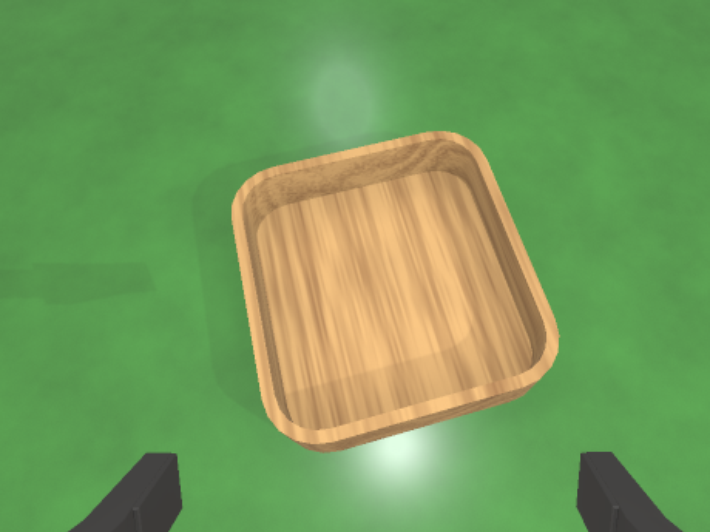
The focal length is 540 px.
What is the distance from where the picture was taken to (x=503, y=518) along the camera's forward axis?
12.79 inches

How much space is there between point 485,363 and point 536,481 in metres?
0.081

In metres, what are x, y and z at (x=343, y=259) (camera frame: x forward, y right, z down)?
(0.407, -0.007, -0.005)

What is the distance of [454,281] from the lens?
0.392 meters

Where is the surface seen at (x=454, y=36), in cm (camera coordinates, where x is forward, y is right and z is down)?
(50.3, 9.6, -21.8)

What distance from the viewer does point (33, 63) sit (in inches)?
20.63

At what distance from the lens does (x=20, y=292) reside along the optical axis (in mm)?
421

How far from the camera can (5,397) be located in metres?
0.387

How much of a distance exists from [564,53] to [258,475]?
441mm

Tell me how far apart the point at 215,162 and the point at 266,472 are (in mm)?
252

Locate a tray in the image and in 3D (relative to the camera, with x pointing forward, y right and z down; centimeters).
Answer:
[386,290], at (39.4, 2.4, 1.8)

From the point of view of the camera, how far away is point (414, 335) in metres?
0.377

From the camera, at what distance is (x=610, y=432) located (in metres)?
0.340

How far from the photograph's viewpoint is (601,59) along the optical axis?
0.478 metres
